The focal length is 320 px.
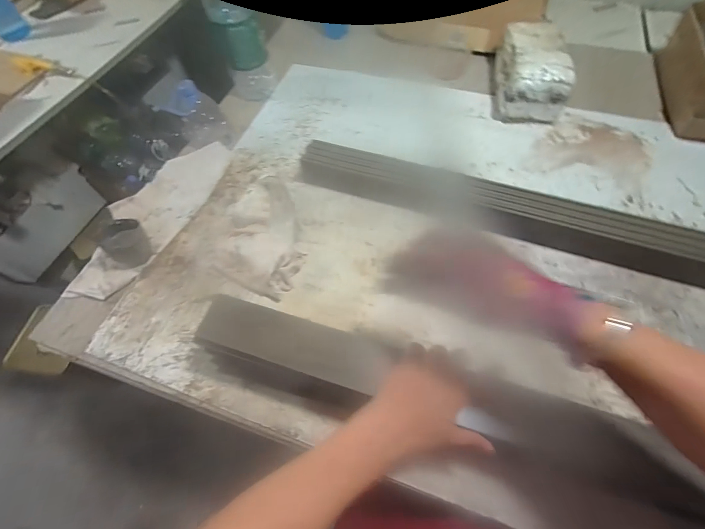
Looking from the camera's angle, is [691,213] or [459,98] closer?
[691,213]

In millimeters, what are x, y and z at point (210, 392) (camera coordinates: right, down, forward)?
(-212, 191, 474)

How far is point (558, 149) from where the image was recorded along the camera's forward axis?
0.702 metres

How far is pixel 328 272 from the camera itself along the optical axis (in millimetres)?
568

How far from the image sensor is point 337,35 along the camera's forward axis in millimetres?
942

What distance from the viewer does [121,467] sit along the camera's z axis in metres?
1.302

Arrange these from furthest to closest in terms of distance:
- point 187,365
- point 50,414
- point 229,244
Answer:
point 50,414, point 229,244, point 187,365

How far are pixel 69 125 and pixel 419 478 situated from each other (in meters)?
1.642

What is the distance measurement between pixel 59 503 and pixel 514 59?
2224mm

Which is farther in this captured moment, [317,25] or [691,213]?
[317,25]

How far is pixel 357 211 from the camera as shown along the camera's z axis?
2.059 feet

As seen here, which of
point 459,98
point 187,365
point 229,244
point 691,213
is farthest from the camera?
point 459,98

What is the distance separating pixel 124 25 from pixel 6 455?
1.888m

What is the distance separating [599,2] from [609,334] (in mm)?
1300

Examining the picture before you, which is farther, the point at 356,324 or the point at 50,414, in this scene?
the point at 50,414

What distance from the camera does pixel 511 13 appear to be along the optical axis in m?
0.825

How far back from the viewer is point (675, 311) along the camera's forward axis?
513mm

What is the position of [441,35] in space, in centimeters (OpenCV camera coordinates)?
(23.6, -60.9, 84.5)

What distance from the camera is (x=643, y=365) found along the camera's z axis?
22.9cm

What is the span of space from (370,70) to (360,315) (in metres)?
0.769

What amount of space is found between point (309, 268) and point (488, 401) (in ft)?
1.170

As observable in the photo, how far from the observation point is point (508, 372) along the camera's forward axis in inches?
20.22

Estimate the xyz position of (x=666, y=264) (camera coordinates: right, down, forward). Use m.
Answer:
(0.578, 0.000, 0.585)
